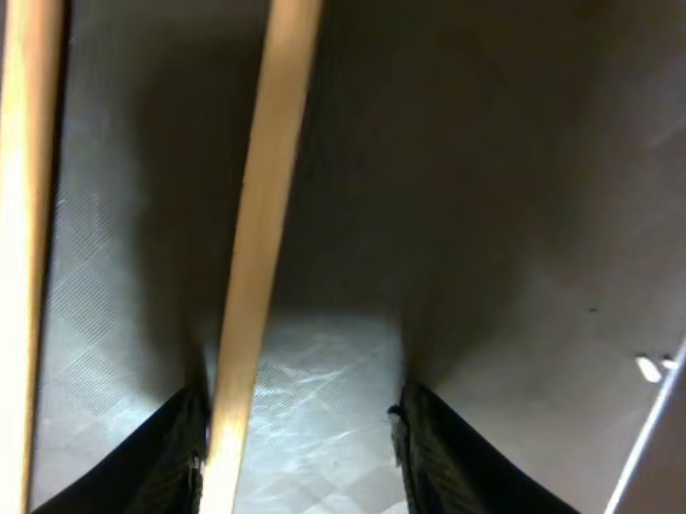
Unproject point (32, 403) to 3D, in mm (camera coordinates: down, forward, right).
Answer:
(31, 91, -65)

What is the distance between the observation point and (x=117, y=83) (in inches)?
2.81

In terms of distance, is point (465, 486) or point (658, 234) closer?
point (465, 486)

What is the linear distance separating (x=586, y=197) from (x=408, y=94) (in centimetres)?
3.8

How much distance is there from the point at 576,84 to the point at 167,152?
2.71 inches

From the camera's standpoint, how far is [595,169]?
0.086m

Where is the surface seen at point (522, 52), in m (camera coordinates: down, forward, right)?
(-0.033, 0.077, 0.028)

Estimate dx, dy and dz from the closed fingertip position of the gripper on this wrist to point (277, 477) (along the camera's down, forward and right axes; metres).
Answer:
(0.016, 0.010, -0.005)

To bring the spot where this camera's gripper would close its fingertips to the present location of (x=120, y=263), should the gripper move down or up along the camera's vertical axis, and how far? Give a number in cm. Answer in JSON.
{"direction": "up", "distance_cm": 3.3}

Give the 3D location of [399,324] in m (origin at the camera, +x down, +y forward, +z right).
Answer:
(0.013, 0.093, 0.011)

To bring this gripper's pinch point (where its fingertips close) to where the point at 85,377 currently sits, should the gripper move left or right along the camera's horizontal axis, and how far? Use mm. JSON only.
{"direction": "left", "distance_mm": 43}

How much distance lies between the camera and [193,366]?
0.092 metres

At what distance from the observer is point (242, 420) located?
3.70 inches

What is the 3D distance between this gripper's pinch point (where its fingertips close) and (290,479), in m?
0.019

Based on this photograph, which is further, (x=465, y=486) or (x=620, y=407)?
(x=620, y=407)

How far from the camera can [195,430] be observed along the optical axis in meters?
0.089

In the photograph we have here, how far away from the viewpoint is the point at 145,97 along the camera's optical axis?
73mm

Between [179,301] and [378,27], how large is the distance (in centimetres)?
5.9

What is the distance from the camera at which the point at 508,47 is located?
3.01 inches

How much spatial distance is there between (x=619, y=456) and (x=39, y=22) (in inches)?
5.62

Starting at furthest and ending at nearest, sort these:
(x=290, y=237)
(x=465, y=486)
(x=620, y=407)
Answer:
(x=620, y=407)
(x=290, y=237)
(x=465, y=486)

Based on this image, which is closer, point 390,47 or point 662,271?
point 390,47

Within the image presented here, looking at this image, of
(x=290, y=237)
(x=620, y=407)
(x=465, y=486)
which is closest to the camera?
(x=465, y=486)

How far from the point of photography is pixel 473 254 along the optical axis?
8.9cm

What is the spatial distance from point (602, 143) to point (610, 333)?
0.039m

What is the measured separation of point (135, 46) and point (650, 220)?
9.5 cm

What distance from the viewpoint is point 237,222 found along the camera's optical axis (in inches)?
3.19
